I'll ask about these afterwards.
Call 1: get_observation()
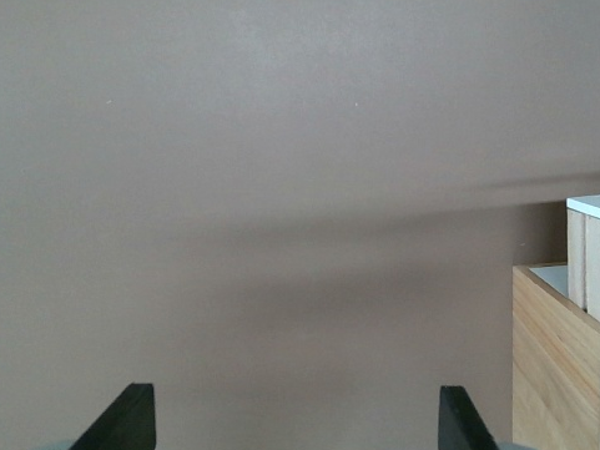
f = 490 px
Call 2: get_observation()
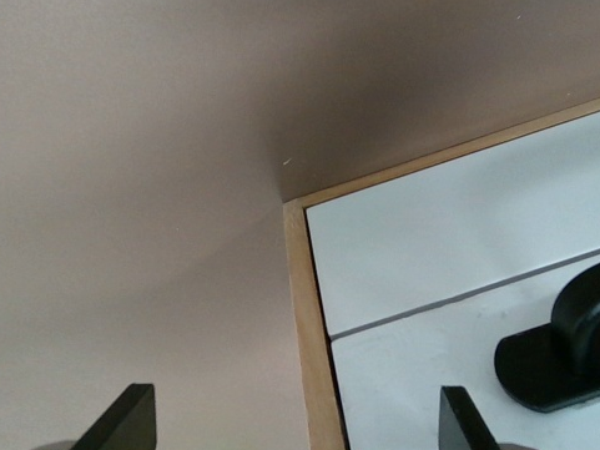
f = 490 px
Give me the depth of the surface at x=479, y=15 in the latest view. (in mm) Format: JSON {"result_mm": 234}
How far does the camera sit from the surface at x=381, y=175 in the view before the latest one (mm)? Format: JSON {"result_mm": 548}
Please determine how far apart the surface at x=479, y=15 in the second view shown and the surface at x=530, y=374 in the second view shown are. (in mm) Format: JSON {"result_mm": 172}
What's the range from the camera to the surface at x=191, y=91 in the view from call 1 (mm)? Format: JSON {"result_mm": 536}
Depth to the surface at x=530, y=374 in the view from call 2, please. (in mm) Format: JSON {"result_mm": 174}
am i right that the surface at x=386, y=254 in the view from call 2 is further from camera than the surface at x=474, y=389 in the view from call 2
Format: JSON {"result": true}
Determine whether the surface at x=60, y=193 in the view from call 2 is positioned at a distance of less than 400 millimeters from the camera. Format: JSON {"result": true}
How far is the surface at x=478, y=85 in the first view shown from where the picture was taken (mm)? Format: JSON {"result_mm": 517}
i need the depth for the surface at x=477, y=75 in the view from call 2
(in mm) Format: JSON {"result_mm": 253}
